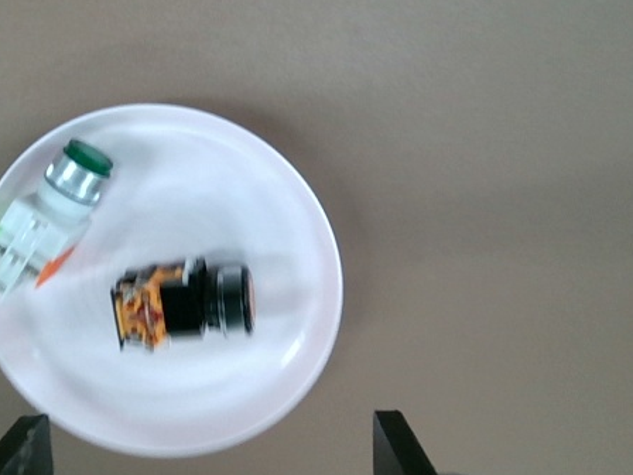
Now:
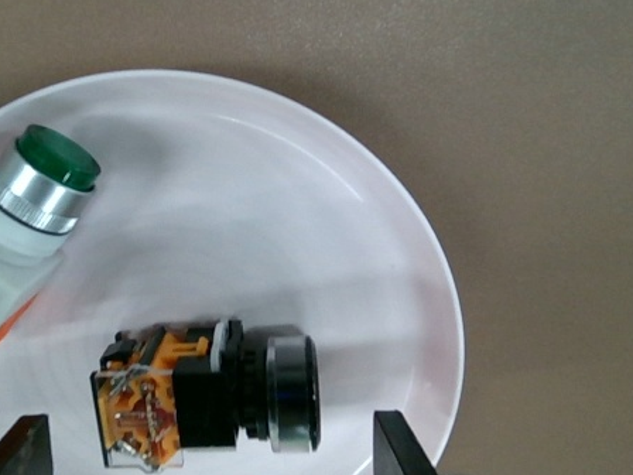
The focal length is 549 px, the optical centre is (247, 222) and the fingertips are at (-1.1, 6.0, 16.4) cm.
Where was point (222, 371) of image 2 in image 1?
[190, 285]
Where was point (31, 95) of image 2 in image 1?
[71, 121]
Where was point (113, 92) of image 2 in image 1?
[120, 118]
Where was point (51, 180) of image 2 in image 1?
[85, 171]
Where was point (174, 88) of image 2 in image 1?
[157, 115]
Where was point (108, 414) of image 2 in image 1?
[121, 316]
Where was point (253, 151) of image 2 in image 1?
[208, 151]
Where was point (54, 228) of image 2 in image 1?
[88, 198]
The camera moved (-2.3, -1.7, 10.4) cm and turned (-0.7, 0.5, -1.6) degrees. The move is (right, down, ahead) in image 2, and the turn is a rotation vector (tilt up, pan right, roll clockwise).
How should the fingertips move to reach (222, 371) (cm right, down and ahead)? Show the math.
In image 1: (190, 285)
Lens distortion: small
Corrected for the turn = (190, 285) rotated by (0.7, -0.5, 1.6) degrees = (184, 277)
Parallax in y = 277 - 371 = -94 px
Pixels from centre = 277 - 222 = 55 px
Depth = (focal length × move down - pixels from centre × move ahead) / parallax = (549 × (-1.7) - 55 × 10.4) / (-94) = (-933.3 - 572) / (-94) = -1505.3 / (-94) = 16.0 cm
Right of the camera = (x - centre x) × depth / focal length = (222 - 247) × 16.0 / 549 = -0.7 cm
Down from the camera = (y - centre y) × depth / focal length = (371 - 222) × 16.0 / 549 = 4.3 cm
From the fingertips = (right, down, depth) - fingertips = (-0.7, 4.3, 16.0) - (-1.1, 6.0, 16.4) = (0.4, -1.7, -0.4) cm
Between the fingers? maybe
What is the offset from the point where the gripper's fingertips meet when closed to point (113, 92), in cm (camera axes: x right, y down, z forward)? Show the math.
In image 1: (120, 118)
Lens distortion: small, but the shift is too small to rely on once the turn is undone
Depth ≈ 15.3 cm
Right of the camera = (x - centre x) × depth / focal length = (113 - 247) × 15.3 / 549 = -3.7 cm
Down from the camera = (y - centre y) × depth / focal length = (92 - 222) × 15.3 / 549 = -3.6 cm
From the fingertips = (right, down, depth) - fingertips = (-3.7, -3.6, 15.3) - (-1.1, 6.0, 16.4) = (-2.6, -9.6, -1.1) cm
Between the fingers? no
